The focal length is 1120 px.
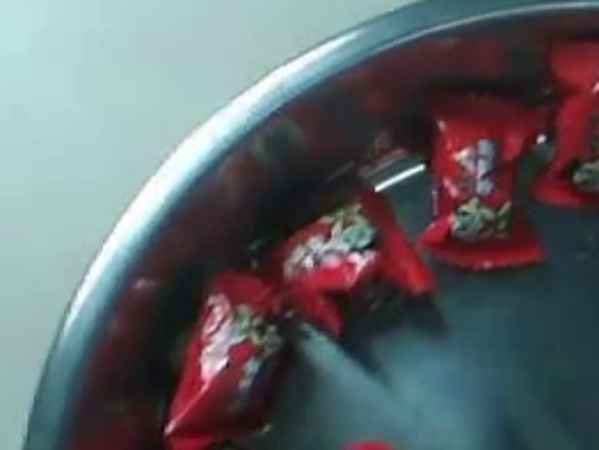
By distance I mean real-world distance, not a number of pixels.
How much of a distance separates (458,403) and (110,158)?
0.105m

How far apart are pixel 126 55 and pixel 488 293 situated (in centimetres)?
10.9

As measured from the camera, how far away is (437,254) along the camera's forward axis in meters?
0.256

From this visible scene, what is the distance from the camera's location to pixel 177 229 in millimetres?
240

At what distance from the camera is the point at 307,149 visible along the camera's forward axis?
25.3 centimetres

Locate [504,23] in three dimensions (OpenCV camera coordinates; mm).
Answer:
(43, -42, 238)

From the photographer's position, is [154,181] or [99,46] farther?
[99,46]

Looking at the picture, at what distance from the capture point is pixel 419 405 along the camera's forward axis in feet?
0.849

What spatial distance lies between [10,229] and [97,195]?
2.4 cm

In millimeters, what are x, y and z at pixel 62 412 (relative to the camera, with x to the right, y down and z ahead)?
(-49, 39, 232)

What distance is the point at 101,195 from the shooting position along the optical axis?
0.282 metres

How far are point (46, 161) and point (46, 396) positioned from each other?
0.074 meters

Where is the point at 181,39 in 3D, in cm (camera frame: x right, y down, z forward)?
(-3.0, -4.7, 28.7)

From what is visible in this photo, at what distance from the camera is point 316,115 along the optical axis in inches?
9.67

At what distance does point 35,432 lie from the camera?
234 millimetres

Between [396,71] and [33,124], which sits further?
[33,124]

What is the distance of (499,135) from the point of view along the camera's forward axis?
254mm

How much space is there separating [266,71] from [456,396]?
9.3 centimetres

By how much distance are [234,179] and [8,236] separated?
0.071m

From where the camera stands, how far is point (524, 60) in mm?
246
